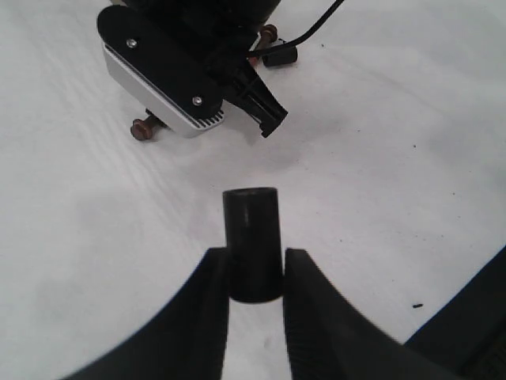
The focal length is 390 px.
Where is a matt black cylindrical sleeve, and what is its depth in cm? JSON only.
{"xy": [251, 222], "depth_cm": 11.7}
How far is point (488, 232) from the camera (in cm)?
38.1
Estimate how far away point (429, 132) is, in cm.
42.9
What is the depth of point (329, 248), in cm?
35.9
